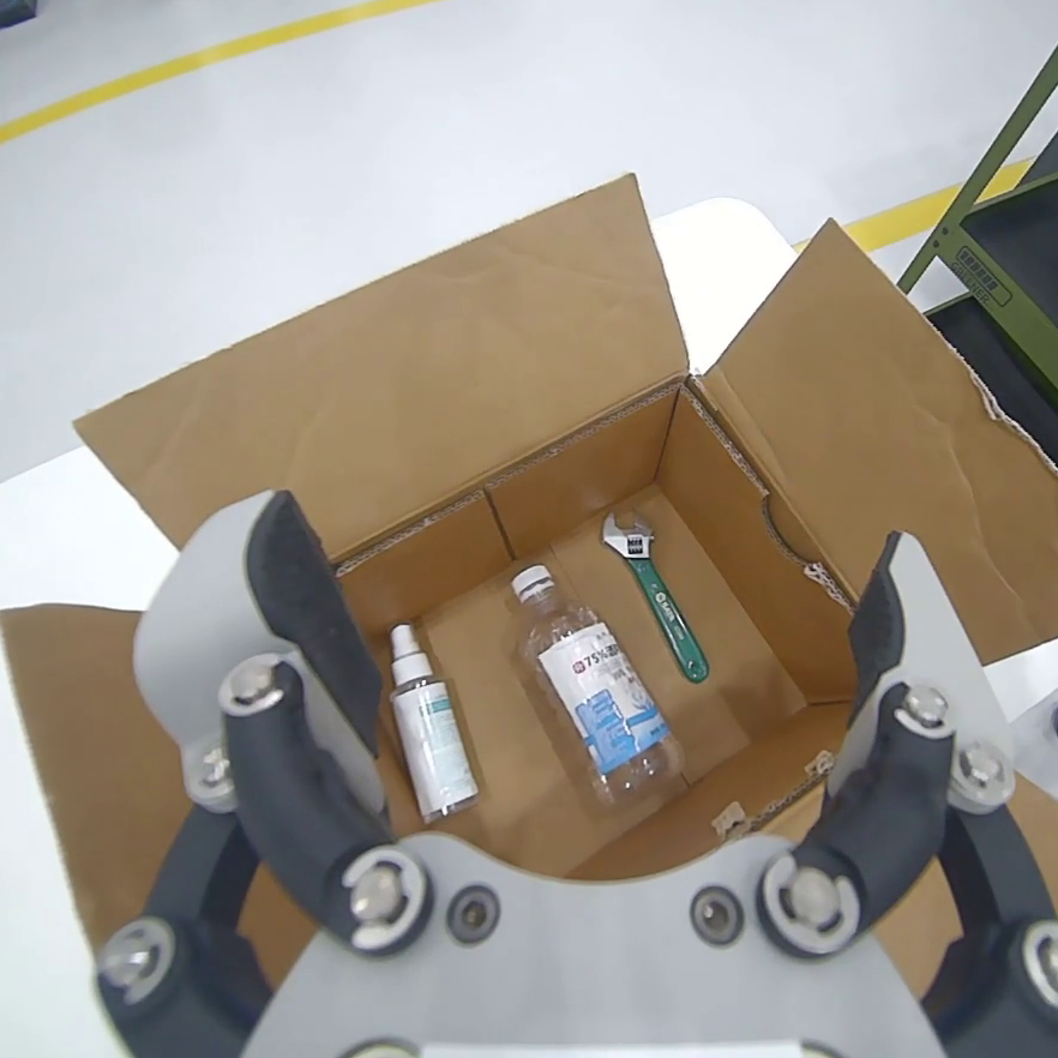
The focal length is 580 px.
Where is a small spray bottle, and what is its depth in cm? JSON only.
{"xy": [422, 704], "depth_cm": 36.1}
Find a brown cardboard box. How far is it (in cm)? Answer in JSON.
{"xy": [460, 419], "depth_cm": 27.1}
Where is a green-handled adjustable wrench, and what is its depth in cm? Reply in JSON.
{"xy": [636, 537], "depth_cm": 42.6}
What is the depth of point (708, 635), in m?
0.42
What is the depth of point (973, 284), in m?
0.86
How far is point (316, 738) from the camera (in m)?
0.08
